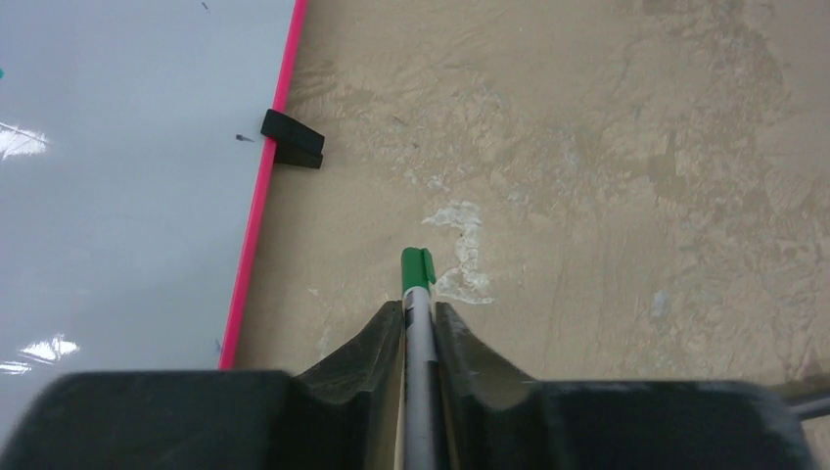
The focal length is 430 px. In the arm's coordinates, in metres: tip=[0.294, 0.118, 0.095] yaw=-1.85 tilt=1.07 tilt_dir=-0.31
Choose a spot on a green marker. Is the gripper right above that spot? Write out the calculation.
Green marker: at (417, 266)
Where the gripper would land: (417, 316)
Error right in the image ~ 0.001 m
Error up in the image ~ 0.021 m
Image right, in the arm's axes = (cos(yaw), sin(yaw)) = (cos(-1.85), sin(-1.85)) = (-0.276, -0.961)
Image up, in the arm's axes = (-sin(yaw), cos(yaw)) = (0.961, -0.276)
Move = error right * image right + error up * image up = 0.001 * (-0.276, -0.961) + 0.021 * (0.961, -0.276) = (0.020, -0.007) m
New position = tip + move = (0.294, 0.118) + (0.020, -0.007) = (0.314, 0.111) m
Distance to move = sqrt(0.020**2 + (-0.007)**2) = 0.021 m
Lined up (within 0.02 m)? 0.021 >= 0.02, so no
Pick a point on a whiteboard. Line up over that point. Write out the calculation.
Whiteboard: at (116, 147)
Where the gripper would land: (417, 316)
Error right in the image ~ -0.120 m
Error up in the image ~ 0.067 m
Image right, in the arm's axes = (cos(yaw), sin(yaw)) = (cos(-1.85), sin(-1.85)) = (-0.276, -0.961)
Image up, in the arm's axes = (-sin(yaw), cos(yaw)) = (0.961, -0.276)
Move = error right * image right + error up * image up = -0.120 * (-0.276, -0.961) + 0.067 * (0.961, -0.276) = (0.098, 0.097) m
New position = tip + move = (0.294, 0.118) + (0.098, 0.097) = (0.392, 0.215) m
Distance to move = sqrt(0.098**2 + 0.097**2) = 0.138 m
Lined up already (within 0.02 m)? 0.138 >= 0.02, so no
